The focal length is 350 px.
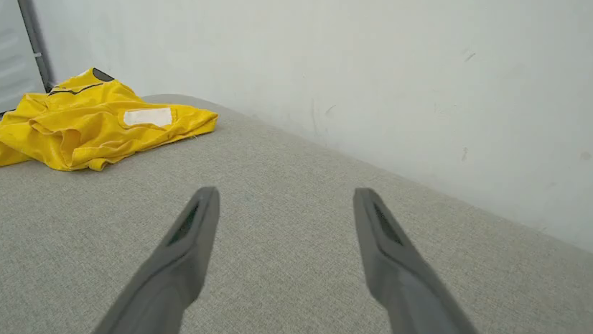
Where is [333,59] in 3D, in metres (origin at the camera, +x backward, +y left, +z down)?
(-0.564, -0.058, -0.172)

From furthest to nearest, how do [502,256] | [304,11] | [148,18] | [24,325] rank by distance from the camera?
[148,18] > [304,11] > [502,256] > [24,325]

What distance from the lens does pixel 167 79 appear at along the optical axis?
0.926 metres

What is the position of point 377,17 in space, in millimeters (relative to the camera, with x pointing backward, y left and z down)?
(-489, -112, -208)

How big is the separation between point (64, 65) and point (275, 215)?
1531 mm

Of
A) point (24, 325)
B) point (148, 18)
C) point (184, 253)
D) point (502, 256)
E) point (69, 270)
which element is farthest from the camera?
point (148, 18)

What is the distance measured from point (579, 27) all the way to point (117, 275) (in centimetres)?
47.9

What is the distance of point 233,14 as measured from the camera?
671 millimetres

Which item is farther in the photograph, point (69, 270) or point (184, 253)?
point (69, 270)

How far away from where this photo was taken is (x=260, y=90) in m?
0.711

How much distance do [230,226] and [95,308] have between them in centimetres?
11.2

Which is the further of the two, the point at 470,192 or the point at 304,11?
the point at 304,11

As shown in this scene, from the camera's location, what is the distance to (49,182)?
0.352 metres

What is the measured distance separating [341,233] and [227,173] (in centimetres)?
14.3

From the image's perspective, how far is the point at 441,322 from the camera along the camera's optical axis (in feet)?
0.214

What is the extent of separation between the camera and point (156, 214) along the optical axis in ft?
1.019

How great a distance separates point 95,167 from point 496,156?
47.6cm

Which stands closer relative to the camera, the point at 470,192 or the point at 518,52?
the point at 518,52

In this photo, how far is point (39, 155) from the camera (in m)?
0.374

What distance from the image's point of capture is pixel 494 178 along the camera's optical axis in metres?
0.474

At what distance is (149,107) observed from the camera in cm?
50.4

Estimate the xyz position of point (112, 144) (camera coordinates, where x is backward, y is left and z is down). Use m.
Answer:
(-0.386, 0.204, -0.024)

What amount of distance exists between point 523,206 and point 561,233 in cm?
5.2
